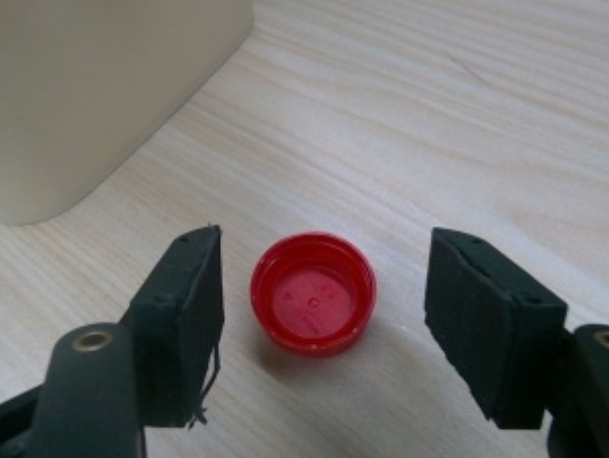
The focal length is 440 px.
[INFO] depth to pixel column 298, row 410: 4.4in.
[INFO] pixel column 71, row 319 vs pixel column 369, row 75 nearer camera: Pixel column 71, row 319.
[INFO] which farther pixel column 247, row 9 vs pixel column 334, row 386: Pixel column 247, row 9.
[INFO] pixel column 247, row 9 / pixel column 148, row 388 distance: 6.2in.
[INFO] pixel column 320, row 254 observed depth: 4.9in.
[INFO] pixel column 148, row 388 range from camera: 2.7in.
